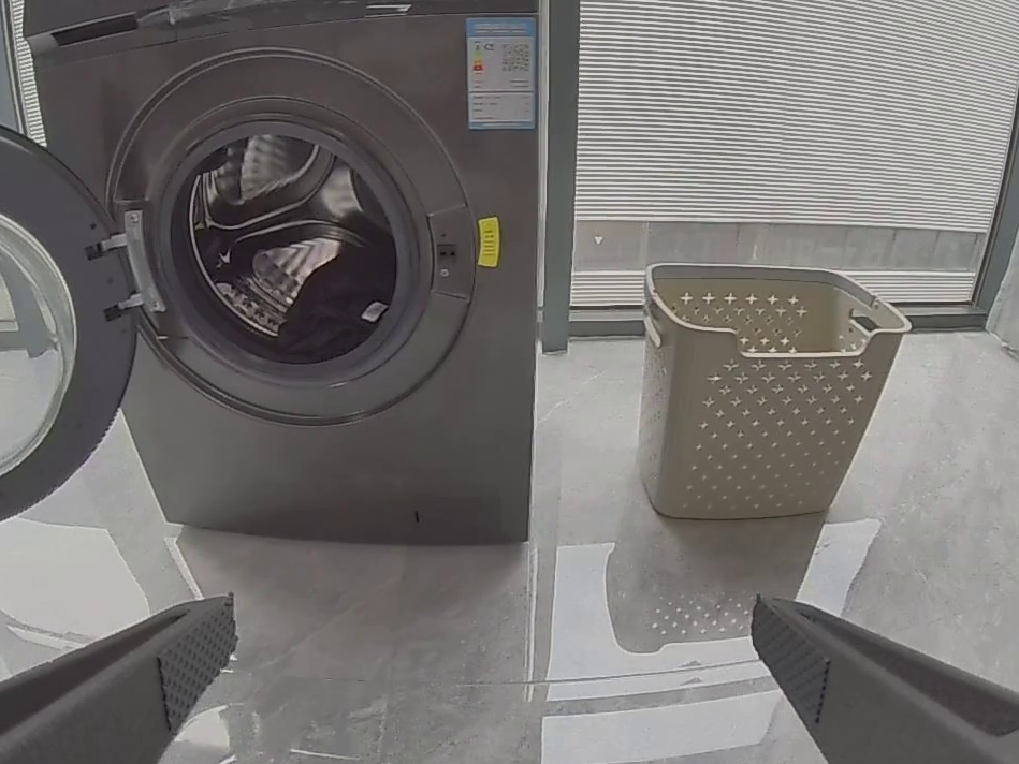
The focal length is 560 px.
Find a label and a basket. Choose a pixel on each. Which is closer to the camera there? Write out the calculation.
Label: pixel (495, 41), depth ≈ 50.4 cm
Basket: pixel (768, 367), depth ≈ 70.1 cm
Compare the depths: 50.4 < 70.1
Answer: label
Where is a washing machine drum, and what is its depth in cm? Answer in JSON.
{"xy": [295, 252], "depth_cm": 65.5}
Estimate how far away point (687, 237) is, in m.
1.366
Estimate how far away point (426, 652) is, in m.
0.645
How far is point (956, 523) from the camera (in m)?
0.758
